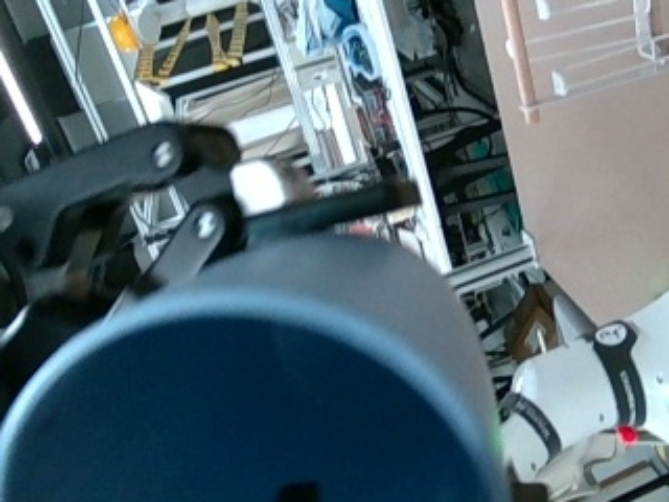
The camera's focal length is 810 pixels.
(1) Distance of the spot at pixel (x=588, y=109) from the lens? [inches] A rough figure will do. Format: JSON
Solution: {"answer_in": 43}
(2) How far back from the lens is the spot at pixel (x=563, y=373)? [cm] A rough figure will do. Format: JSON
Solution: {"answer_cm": 91}
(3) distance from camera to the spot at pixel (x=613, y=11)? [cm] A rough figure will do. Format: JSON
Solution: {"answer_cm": 86}
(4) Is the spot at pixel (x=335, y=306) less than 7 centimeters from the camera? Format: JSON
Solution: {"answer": false}
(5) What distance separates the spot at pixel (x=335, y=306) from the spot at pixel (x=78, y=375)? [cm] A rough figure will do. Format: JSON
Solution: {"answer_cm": 5}
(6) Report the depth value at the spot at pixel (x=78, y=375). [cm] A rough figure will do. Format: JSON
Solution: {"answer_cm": 16}
